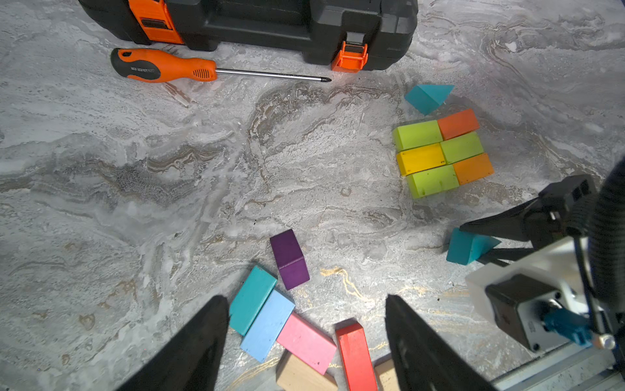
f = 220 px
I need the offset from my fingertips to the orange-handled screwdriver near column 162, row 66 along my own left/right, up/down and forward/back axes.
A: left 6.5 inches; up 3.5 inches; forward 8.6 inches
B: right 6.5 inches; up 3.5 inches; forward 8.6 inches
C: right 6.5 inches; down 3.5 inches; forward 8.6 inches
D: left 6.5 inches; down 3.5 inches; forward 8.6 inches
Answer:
A
